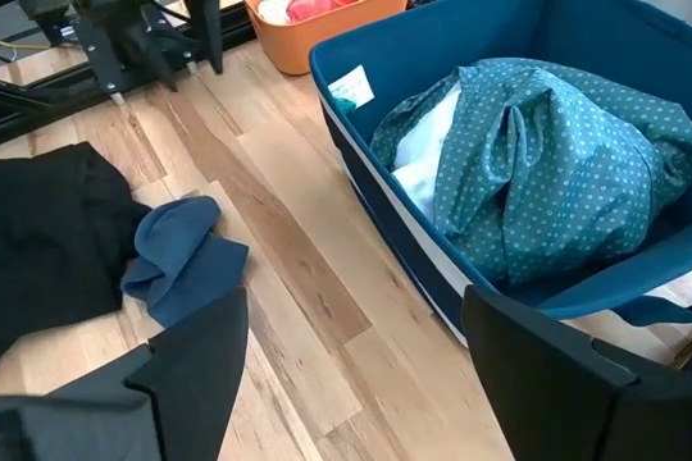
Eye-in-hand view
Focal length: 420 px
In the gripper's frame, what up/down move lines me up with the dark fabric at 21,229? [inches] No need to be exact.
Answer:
3 in down
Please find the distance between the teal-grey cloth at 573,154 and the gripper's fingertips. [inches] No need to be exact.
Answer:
about 10 in
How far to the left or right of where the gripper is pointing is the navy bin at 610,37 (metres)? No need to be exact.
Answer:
0.26 m right
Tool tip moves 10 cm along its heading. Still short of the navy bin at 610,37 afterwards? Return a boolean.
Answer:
true
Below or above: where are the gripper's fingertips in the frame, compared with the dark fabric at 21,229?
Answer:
below
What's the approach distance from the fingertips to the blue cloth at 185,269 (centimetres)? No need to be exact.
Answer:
about 24 cm
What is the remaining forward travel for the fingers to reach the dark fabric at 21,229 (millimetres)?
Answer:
about 257 mm
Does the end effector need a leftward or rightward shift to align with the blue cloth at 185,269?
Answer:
left
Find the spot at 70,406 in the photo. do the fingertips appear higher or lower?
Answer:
higher
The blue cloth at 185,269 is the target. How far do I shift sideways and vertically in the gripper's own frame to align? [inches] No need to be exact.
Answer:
5 in left, then 4 in down
